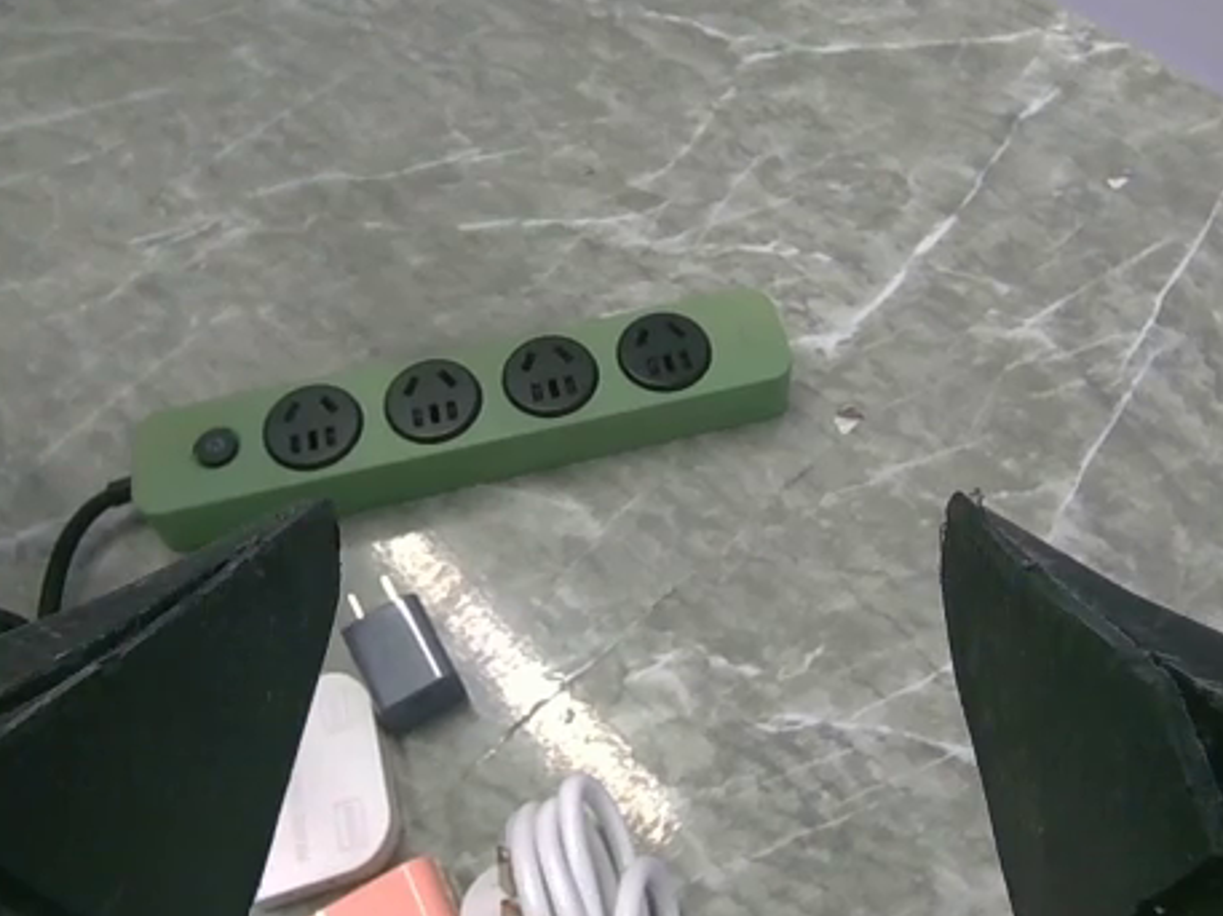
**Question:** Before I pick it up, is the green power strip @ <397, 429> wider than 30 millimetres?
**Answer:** yes

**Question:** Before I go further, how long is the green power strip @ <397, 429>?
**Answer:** 247 millimetres

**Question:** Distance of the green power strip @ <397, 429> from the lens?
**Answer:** 388 millimetres

